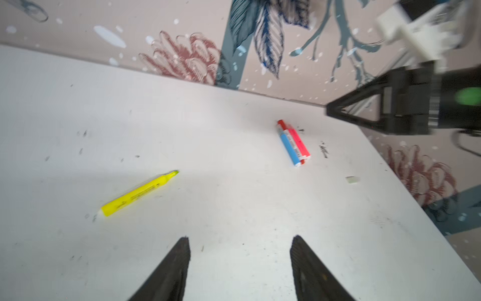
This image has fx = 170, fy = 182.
Prompt: If you nudge a selection box from the blue pen seen at (284, 138) to the yellow pen seen at (119, 203) on this image using arrow keys, do you press right or left?
Response: Left.

Prompt: Suppose the image were accidentally flipped horizontally. Would the blue pen seen at (284, 138) then show up to the right or left of the yellow pen seen at (119, 203)?
Response: Left.

Prompt: If the camera were focused on the yellow pen seen at (119, 203), would switching to the blue pen seen at (284, 138) mean focusing nearer?
Response: No.

